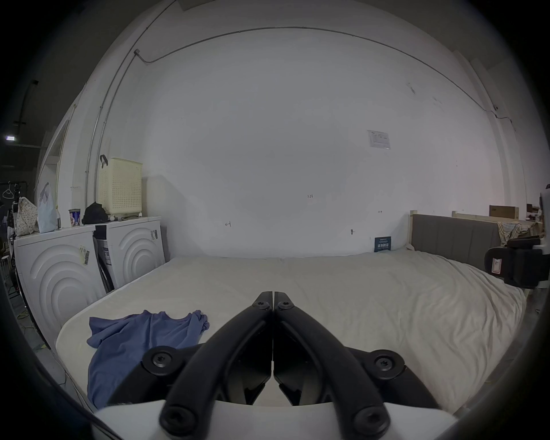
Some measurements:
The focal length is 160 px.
Determine the distance from the spot at <326, 178> to the spot at <146, 200>. (in mm) Return JSON.
Answer:
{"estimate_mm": 1665}
Tell me if the spot at <298, 135> is beyond 500 mm from the camera. Return JSON.
Answer:
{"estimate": true}
Depth estimate for the spot at <257, 91>, please. (in mm) Return JSON.
Answer:
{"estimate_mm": 1129}
In this photo, does the spot at <319, 124> lie less than 600 mm from the point the shot was taken from? Return JSON.
Answer:
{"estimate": false}
Work out how far the spot at <176, 94> is from the camera's viewpoint. (in mm) Return JSON.
Answer:
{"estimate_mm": 1157}
From the camera, how far is the spot at <281, 246>? (in mm) Return JSON.
Answer:
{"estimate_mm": 1232}
Checking: how far is the spot at <326, 178> from my camera right now? (in mm) Return JSON.
Answer:
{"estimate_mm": 1176}
Could you estimate how far the spot at <146, 200> is from the camera? (in mm) Return JSON.
Answer:
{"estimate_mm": 1275}
